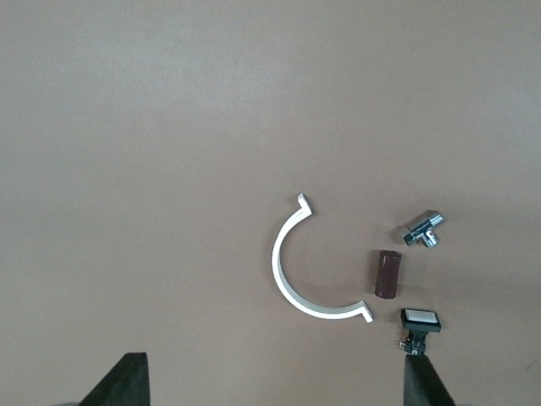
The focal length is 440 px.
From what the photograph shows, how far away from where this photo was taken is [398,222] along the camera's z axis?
580 mm

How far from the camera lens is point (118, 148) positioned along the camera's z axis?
0.617m

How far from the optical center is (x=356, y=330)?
0.613 metres

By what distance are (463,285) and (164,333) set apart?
0.440 meters

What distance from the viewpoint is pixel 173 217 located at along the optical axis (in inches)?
24.50

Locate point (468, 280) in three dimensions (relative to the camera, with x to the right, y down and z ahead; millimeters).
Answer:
(275, 107, 580)

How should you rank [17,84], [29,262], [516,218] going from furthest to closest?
[29,262], [17,84], [516,218]

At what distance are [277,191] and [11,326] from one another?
1.516ft

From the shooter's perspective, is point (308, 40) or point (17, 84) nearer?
point (308, 40)

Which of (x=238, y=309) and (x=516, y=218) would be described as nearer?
(x=516, y=218)

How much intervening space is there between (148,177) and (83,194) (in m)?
0.100

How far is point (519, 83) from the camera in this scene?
53.0 centimetres

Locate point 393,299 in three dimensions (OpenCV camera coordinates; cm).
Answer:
(17.4, 13.6, 59.8)

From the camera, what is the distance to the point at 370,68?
55.3 centimetres

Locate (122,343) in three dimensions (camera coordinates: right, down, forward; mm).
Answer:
(-223, 214, 666)

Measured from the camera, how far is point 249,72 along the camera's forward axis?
0.575 meters

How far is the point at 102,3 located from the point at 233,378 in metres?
0.553

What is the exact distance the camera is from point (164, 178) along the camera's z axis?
615mm

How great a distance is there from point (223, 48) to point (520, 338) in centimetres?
57.1

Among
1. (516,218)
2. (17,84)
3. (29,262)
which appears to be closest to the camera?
(516,218)

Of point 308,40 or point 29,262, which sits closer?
point 308,40

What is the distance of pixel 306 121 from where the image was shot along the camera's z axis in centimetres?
57.6

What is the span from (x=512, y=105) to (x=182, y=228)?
47.2cm
